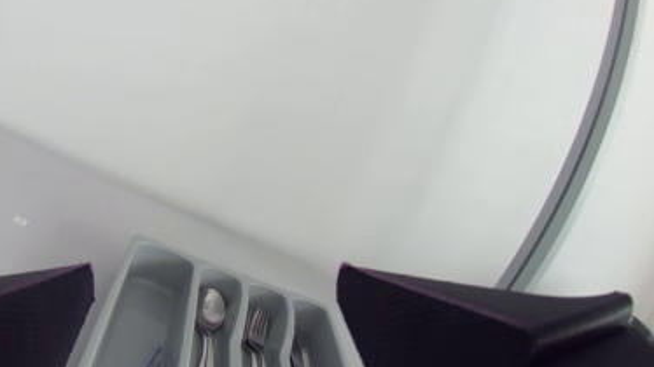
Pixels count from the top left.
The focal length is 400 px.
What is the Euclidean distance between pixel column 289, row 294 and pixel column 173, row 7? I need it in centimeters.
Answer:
Straight line: 52.2 cm.
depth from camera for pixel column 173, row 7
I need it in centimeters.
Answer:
It's about 62.2 cm away.
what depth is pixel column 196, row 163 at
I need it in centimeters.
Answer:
About 71.7 cm.
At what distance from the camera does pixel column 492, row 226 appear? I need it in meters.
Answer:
It's about 0.895 m away.
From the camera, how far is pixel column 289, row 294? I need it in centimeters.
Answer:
It's roughly 51.9 cm from the lens.
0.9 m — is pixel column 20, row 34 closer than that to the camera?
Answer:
yes
